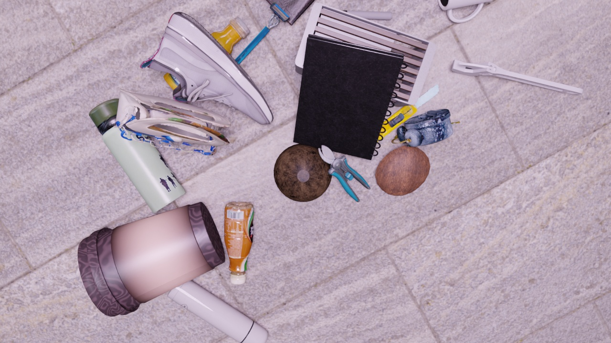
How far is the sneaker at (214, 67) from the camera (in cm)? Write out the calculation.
Edge pixels: (166, 25), (271, 123)
True size across the line of sight ≈ 26.5 cm
Size in pixels = √((271 − 166)² + (123 − 25)²) = 144 px
Focal length ≈ 440 px
Depth = focal length × true size ÷ size in pixels = 440 × 26.5 ÷ 144 = 81.0 cm
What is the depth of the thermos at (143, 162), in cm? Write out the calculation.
Edge pixels: (101, 103), (170, 203)
True size across the line of sight ≈ 24.1 cm
Size in pixels = √((170 − 101)² + (203 − 103)²) = 121 px
Depth = focal length × true size ÷ size in pixels = 440 × 24.1 ÷ 121 = 87.6 cm
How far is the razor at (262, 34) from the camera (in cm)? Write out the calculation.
Edge pixels: (284, 10), (235, 60)
True size across the line of sight ≈ 13.6 cm
Size in pixels = √((284 − 235)² + (60 − 10)²) = 70 px
Depth = focal length × true size ÷ size in pixels = 440 × 13.6 ÷ 70 = 85.5 cm
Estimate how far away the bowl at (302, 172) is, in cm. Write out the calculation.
Edge pixels: (273, 175), (331, 176)
True size across the line of sight ≈ 11.6 cm
Size in pixels = √((331 − 273)² + (176 − 175)²) = 58 px
Depth = focal length × true size ÷ size in pixels = 440 × 11.6 ÷ 58 = 88.0 cm
